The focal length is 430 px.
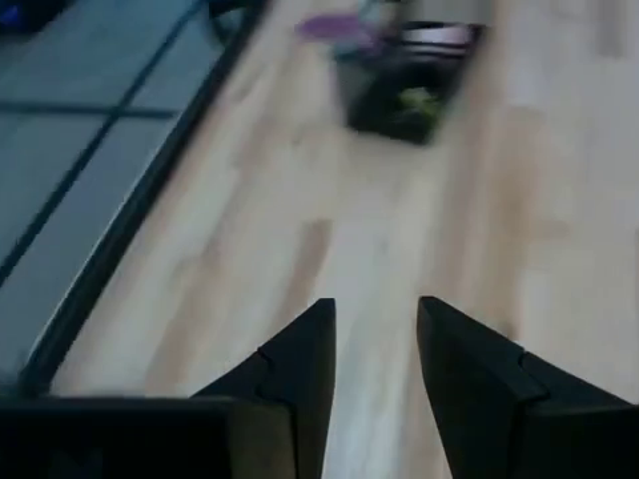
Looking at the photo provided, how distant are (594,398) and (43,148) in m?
2.591

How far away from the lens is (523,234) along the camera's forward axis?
1.229 ft

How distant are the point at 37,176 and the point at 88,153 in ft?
0.860

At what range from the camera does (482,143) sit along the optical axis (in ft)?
1.451

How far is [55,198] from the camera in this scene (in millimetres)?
1951

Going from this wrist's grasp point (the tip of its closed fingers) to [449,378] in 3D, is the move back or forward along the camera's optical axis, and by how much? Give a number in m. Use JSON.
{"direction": "back", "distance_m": 0.026}

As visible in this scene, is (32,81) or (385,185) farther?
(32,81)

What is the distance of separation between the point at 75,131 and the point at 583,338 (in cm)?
242.8

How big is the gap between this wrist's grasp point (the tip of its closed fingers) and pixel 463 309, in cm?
26.9

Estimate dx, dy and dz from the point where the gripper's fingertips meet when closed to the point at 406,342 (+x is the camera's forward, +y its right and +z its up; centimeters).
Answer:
(24.2, 5.7, -6.5)

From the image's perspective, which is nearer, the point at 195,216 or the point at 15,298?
the point at 195,216

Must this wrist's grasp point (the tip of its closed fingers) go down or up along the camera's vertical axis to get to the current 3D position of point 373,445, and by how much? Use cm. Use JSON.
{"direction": "down", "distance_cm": 13.3}

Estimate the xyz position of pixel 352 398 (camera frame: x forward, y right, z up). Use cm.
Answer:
(33.8, 2.6, -12.6)

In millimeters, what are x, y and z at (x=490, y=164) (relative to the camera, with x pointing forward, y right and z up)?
(425, 172, 76)

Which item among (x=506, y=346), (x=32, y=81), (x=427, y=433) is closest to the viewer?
(x=506, y=346)

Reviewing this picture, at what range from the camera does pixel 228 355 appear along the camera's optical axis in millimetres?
386

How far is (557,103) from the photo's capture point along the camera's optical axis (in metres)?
0.446

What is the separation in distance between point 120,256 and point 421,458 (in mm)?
366

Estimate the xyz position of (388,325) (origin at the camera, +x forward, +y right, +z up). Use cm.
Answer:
(36.3, 5.8, -7.3)

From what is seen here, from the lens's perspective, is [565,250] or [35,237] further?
[35,237]

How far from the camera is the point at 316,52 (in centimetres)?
60.2

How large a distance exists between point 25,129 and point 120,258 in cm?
233.7

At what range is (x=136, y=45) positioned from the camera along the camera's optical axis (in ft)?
8.186

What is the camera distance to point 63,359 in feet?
1.398

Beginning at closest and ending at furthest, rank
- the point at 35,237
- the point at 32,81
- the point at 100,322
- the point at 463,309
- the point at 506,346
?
the point at 506,346, the point at 463,309, the point at 100,322, the point at 35,237, the point at 32,81

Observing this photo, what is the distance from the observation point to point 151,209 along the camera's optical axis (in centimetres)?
51.0

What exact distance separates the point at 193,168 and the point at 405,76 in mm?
271
